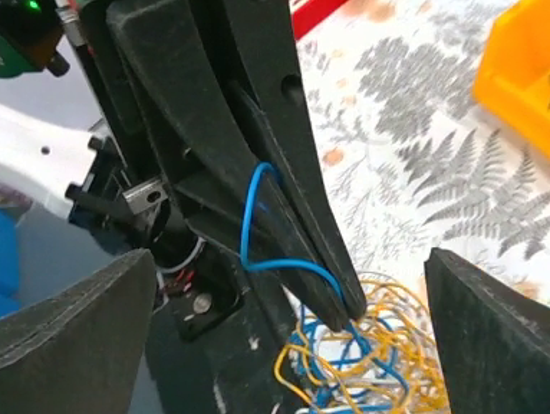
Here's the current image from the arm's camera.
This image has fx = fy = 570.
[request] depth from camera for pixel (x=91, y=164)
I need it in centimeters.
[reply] ~46.4 cm.
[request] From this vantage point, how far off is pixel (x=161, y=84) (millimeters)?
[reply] ~164 mm.
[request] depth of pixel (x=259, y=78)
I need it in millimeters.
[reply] ~176 mm.
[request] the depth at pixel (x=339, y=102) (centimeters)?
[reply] ~57.2 cm.
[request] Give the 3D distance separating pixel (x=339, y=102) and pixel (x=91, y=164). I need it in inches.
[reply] ~9.9 in.
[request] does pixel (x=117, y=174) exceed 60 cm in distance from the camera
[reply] Nope.
